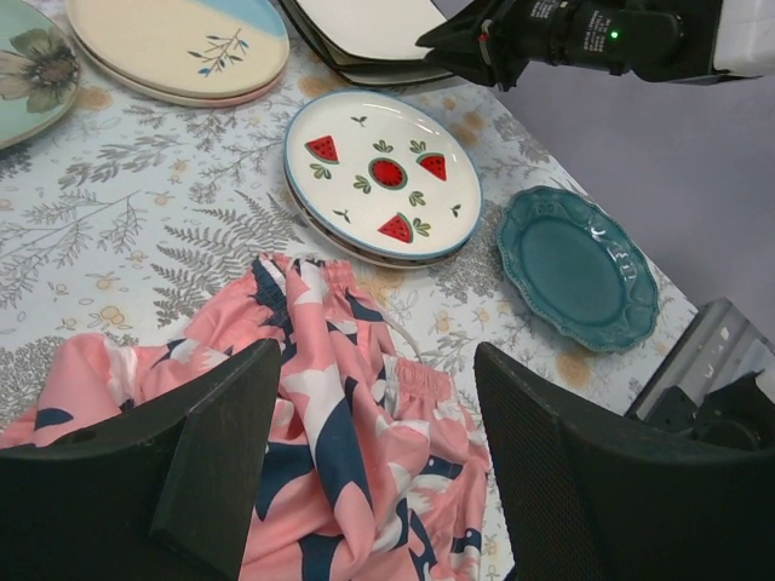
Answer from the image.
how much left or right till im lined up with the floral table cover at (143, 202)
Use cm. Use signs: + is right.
-19.3
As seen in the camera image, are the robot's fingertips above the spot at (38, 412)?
yes
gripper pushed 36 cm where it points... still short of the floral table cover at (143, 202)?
no
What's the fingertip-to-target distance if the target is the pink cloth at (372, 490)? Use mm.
138
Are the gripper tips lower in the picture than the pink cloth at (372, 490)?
no
